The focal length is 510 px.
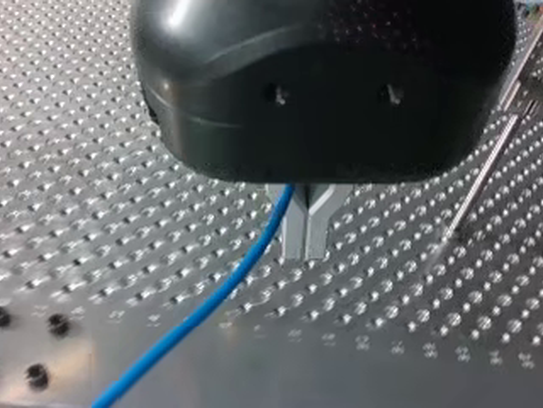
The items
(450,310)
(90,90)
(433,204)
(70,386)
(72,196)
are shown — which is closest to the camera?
(70,386)

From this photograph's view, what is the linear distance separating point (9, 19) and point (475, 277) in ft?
1.60

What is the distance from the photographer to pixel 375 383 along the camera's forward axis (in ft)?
0.91

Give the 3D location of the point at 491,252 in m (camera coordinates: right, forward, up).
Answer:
(0.158, 0.372, -0.035)

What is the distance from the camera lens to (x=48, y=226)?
12.62 inches

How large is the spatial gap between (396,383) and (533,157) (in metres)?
0.30

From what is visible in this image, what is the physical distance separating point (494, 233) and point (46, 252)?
0.31 metres

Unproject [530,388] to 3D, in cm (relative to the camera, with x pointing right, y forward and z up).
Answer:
(14.6, 29.0, -10.4)

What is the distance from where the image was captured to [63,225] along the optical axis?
324 millimetres

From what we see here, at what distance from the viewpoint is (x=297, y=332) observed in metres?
0.29

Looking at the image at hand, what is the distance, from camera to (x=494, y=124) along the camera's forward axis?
515mm

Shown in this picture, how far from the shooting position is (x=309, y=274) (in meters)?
0.33

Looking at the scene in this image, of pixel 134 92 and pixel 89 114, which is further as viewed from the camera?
pixel 134 92

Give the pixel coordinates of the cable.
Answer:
(199, 310)

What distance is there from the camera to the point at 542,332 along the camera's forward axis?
1.062 feet

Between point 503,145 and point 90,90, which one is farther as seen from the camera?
point 90,90

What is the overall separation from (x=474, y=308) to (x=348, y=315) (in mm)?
86

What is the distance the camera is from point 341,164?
8.5cm
